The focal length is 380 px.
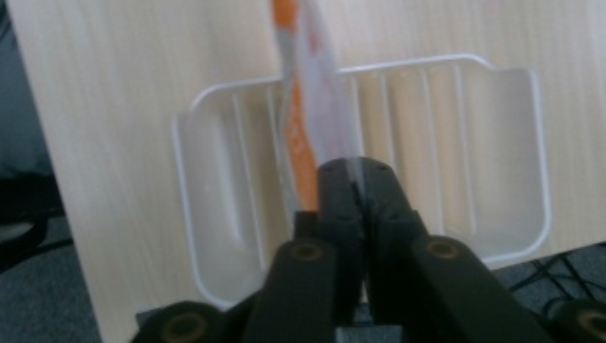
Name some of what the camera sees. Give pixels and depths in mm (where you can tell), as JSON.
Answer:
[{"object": "pouch", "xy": [310, 86]}, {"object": "tray", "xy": [489, 156], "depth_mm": 313}]

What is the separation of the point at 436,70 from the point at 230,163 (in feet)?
0.640

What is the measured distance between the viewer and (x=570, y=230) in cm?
35.4

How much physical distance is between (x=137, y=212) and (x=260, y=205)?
4.02 inches

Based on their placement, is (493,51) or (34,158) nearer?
(493,51)

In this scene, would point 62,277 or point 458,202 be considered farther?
point 62,277

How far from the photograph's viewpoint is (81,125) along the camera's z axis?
31.3cm

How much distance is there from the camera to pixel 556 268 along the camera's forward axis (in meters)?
0.993

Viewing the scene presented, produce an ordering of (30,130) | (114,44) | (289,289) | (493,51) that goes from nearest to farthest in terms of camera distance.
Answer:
(289,289), (114,44), (493,51), (30,130)

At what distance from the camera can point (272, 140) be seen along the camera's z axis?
12.77 inches

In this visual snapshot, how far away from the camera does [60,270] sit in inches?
37.74

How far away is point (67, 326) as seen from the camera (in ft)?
3.196

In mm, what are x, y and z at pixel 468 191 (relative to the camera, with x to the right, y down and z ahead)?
(147, 18, 332)

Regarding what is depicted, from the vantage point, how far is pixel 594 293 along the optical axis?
100.3cm

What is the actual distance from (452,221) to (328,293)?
0.306m

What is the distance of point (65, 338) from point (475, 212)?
3.475ft

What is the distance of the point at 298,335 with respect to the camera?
53 millimetres

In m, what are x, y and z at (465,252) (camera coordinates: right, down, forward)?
(0.031, 0.015, 0.071)
